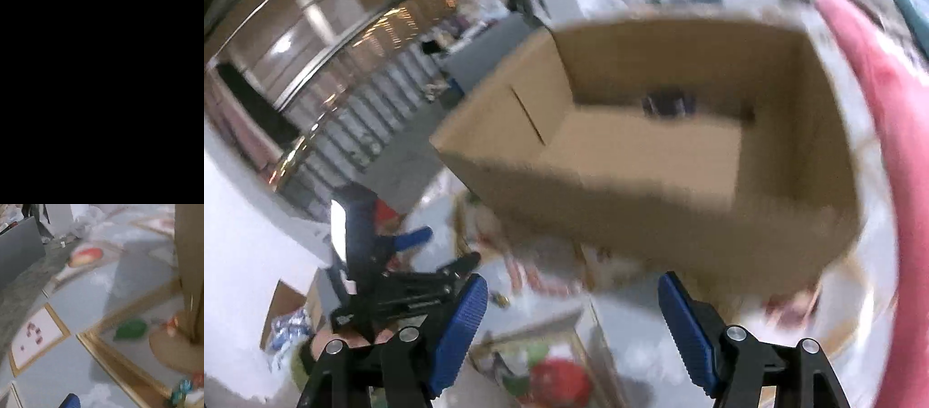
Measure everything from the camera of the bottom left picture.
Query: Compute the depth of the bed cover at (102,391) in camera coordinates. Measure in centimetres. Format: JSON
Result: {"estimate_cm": 11.8}
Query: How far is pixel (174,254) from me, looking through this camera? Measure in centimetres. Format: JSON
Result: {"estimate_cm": 23.4}
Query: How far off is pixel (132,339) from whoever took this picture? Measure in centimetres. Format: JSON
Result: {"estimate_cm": 14.4}
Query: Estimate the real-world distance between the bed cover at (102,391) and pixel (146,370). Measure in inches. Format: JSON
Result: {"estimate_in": 1.4}
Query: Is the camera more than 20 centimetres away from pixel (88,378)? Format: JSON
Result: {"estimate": false}
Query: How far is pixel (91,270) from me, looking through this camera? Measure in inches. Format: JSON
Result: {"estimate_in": 9.3}
